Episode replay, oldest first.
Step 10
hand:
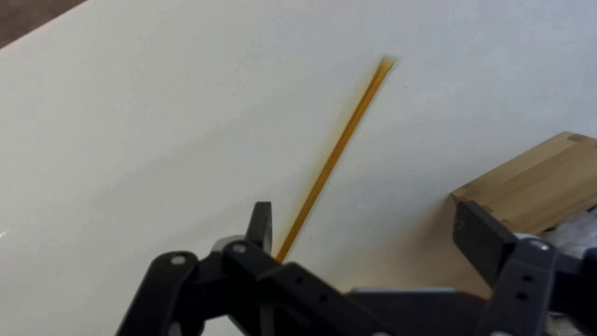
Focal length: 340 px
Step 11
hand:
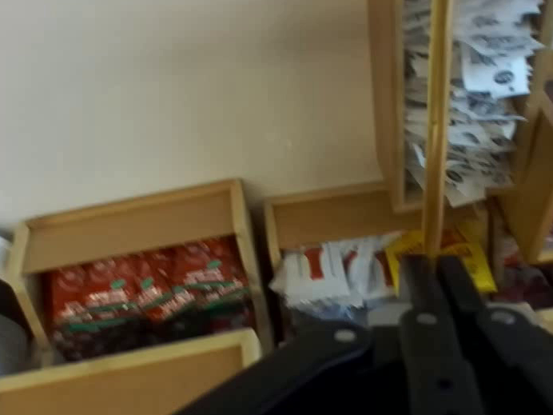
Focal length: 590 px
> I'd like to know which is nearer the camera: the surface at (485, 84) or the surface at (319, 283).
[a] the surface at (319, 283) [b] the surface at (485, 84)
b
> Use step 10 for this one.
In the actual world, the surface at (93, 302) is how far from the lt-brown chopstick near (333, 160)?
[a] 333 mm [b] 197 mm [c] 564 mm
b
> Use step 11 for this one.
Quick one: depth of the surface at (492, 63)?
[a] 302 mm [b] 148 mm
a
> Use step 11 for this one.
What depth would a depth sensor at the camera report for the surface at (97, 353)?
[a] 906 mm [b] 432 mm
b
